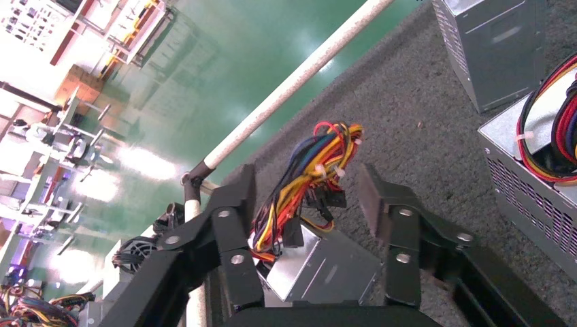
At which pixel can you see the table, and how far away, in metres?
(408, 122), 0.411 metres

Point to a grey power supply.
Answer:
(327, 266)

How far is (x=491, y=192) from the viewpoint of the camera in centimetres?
31.3

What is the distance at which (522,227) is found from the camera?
270 mm

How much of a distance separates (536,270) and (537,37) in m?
0.22

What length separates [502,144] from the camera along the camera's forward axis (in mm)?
187

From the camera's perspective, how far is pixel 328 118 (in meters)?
0.52

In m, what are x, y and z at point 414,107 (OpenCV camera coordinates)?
(0.176, -0.084, 0.415)

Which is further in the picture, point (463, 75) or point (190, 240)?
point (463, 75)

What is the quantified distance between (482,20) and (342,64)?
0.954 feet

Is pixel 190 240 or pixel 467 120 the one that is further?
pixel 467 120

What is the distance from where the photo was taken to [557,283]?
0.836 feet

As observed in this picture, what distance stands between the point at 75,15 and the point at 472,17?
807.5 centimetres

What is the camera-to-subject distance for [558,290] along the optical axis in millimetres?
252

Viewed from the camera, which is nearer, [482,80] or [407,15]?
[482,80]

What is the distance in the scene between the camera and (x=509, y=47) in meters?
0.29

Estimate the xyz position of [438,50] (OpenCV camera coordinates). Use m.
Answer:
(0.216, -0.168, 0.425)

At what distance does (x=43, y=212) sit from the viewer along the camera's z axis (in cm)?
485.2

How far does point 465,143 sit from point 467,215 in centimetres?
8.8
